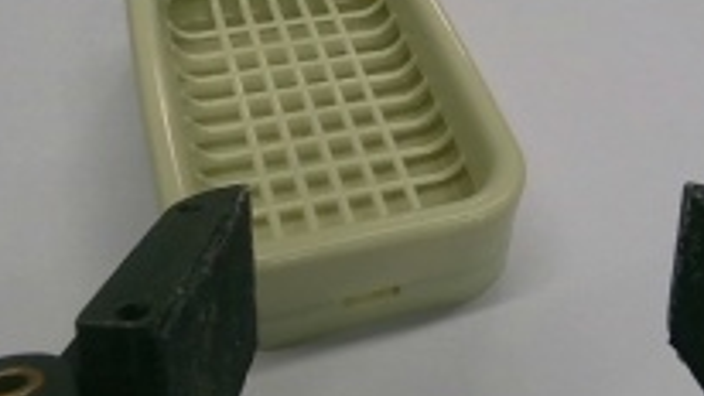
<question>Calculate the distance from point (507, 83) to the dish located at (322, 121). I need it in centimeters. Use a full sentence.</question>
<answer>The real-world distance between point (507, 83) and the dish located at (322, 121) is approximately 6.9 centimeters.</answer>
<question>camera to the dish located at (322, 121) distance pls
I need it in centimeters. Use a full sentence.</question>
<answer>The camera sees the dish located at (322, 121) at a depth of 20.3 centimeters.</answer>
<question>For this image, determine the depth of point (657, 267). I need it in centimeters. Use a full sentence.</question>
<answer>In this image, the depth of point (657, 267) is roughly 19.5 centimeters.</answer>
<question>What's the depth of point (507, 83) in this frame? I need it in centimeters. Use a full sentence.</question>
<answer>Along the camera's viewing axis, point (507, 83) is 23.7 centimeters out.</answer>
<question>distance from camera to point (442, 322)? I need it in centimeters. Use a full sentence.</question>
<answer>The distance between the lens and point (442, 322) is 18.3 centimeters.</answer>
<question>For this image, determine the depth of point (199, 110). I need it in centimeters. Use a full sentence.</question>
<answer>In camera coordinates, point (199, 110) has a depth of 19.8 centimeters.</answer>
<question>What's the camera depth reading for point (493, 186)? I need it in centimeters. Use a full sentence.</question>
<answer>The camera is separated from point (493, 186) by 16.9 centimeters.</answer>
